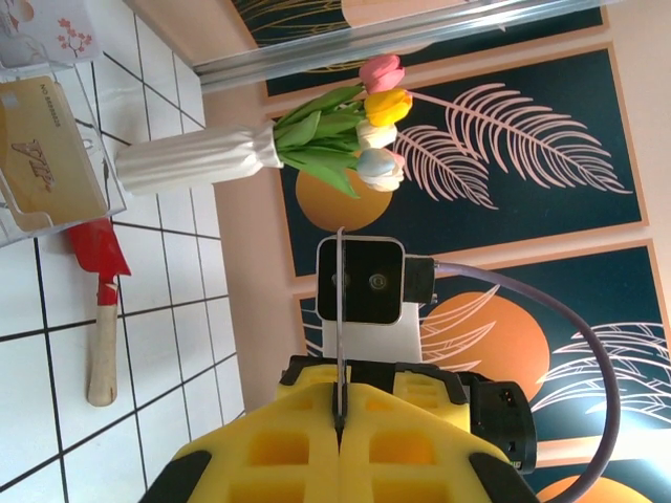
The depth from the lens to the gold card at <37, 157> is 26 cm.
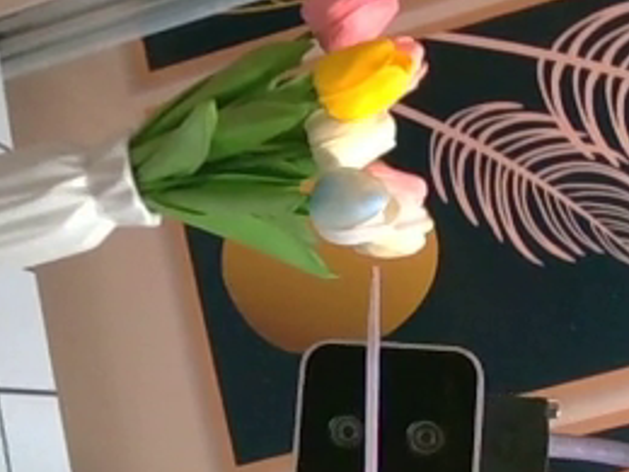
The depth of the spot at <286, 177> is 45 cm.
